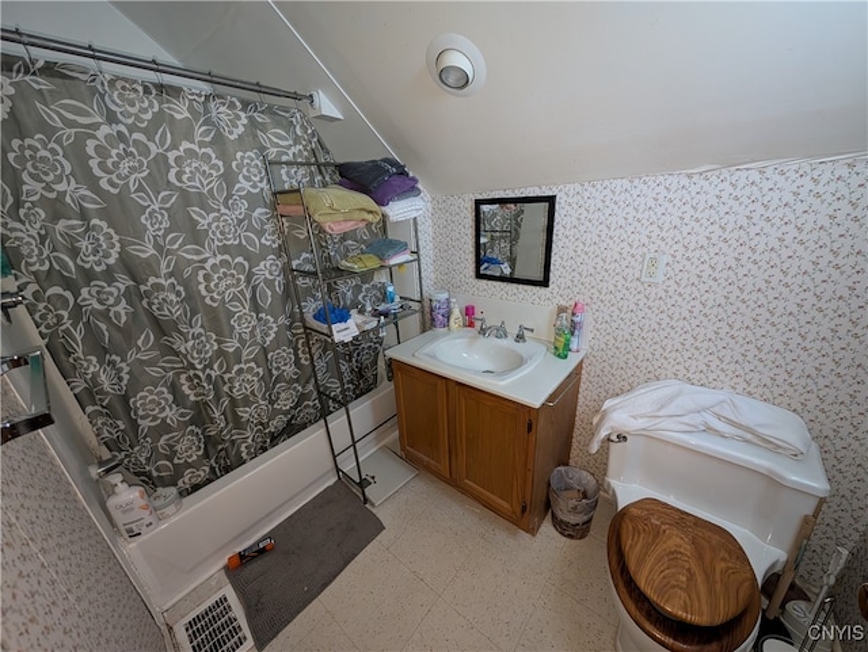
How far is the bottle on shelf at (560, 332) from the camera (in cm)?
149.8
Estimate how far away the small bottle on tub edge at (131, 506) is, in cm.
117.9
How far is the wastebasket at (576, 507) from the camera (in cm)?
153.6
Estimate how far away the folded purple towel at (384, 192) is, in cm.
145.8
